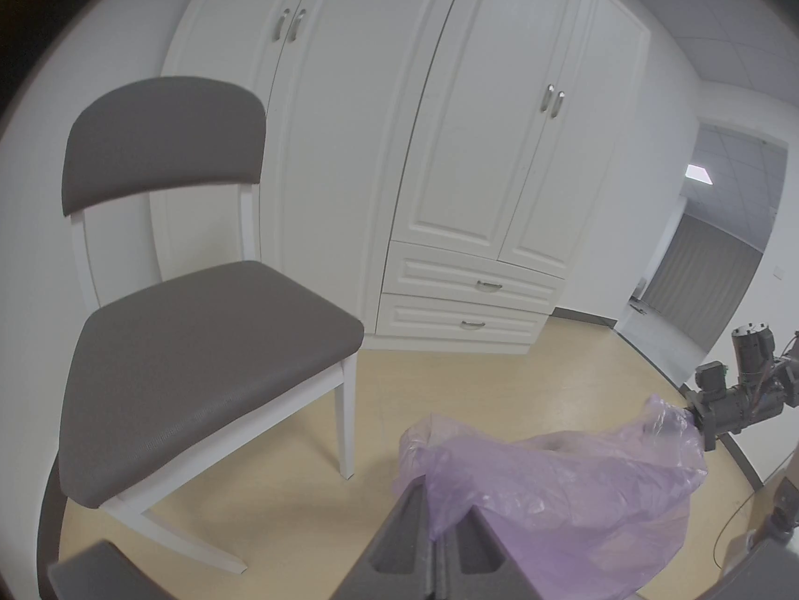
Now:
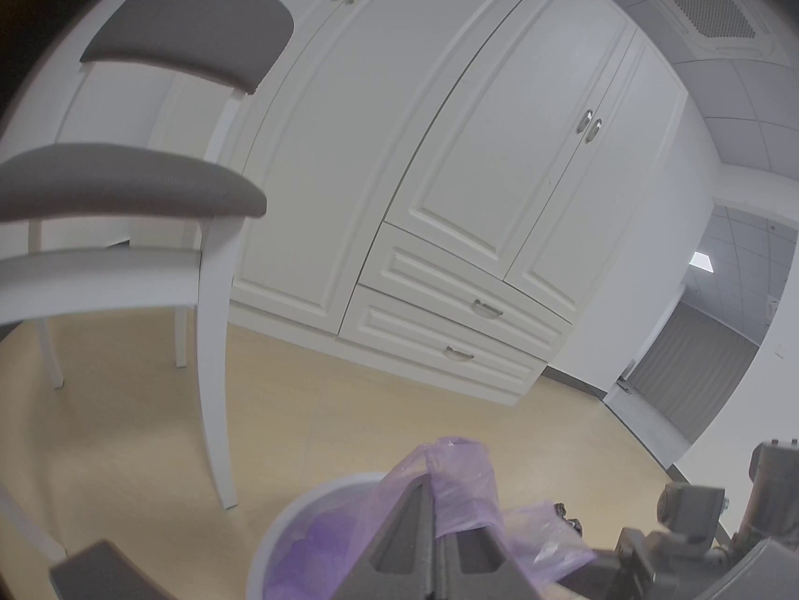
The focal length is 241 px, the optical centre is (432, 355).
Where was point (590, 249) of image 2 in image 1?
[570, 213]
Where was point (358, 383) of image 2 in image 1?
[400, 366]
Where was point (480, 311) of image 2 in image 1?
[483, 289]
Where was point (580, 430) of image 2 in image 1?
[590, 363]
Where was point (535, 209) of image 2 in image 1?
[514, 194]
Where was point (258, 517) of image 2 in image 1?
[369, 478]
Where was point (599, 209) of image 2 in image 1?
[573, 176]
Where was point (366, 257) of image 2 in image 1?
[384, 271]
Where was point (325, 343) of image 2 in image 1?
[366, 342]
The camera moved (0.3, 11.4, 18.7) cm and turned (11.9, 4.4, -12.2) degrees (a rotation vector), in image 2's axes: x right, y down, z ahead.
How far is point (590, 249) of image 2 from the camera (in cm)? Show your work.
Same point in image 1: (570, 213)
Lens distortion: too large to triangulate
Depth by eye ≈ 71.6 cm
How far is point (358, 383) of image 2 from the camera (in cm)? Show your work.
Same point in image 1: (400, 366)
Lens distortion: small
With the camera's turn undone = (400, 366) rotated by (-11.9, -4.4, 12.2) degrees = (373, 408)
Parallax in y = 408 − 383 = 25 px
Pixels from centre = 408 − 355 = 53 px
Depth = (focal length × move down − pixels from centre × move ahead) ÷ parallax = (241 × 11.4 − 53 × 18.7) ÷ 25 = (2747.4 − 991.1) ÷ 25 = 1756.3 ÷ 25 = 70.3 cm
